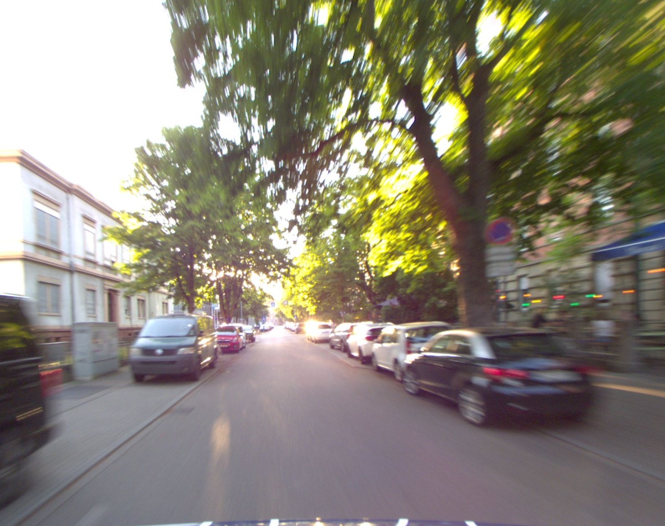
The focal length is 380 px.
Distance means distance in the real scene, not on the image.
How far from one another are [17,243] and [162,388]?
13.0 meters

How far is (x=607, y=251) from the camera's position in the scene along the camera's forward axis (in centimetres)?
1611

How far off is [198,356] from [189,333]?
146 centimetres

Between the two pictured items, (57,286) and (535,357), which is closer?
(535,357)

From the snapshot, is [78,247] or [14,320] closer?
[14,320]

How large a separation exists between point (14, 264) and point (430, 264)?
62.4 ft

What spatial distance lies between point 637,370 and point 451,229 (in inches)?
204

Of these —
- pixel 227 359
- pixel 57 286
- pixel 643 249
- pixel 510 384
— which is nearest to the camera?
pixel 510 384

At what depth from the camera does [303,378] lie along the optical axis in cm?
1102

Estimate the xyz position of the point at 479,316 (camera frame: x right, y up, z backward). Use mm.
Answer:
(3503, -1391, -9943)

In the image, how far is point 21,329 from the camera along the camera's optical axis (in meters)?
3.33

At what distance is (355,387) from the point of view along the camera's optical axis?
9599mm

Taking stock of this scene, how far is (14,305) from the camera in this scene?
14.6m

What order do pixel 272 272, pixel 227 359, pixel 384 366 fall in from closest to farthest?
pixel 384 366 → pixel 227 359 → pixel 272 272

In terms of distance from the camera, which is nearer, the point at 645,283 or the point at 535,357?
the point at 535,357

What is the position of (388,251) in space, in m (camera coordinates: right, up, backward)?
(1.89, 0.33, -14.75)

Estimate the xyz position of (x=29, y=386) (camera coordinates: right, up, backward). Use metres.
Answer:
(-3.00, -1.19, -3.20)

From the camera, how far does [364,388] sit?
932 centimetres

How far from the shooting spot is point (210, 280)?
2878 centimetres

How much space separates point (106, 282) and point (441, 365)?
24304 millimetres

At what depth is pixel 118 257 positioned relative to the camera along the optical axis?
26446mm

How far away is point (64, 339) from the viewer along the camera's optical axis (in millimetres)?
18592

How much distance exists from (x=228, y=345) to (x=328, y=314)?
44696mm
